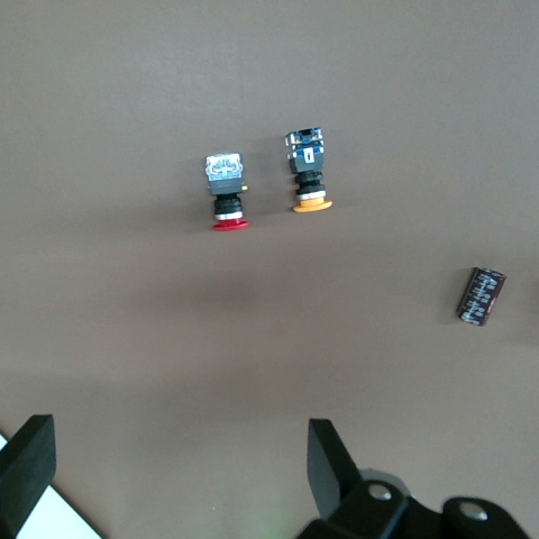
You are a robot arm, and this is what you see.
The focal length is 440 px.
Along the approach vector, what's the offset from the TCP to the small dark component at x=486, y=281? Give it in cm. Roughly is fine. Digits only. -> 31
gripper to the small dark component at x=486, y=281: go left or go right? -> right
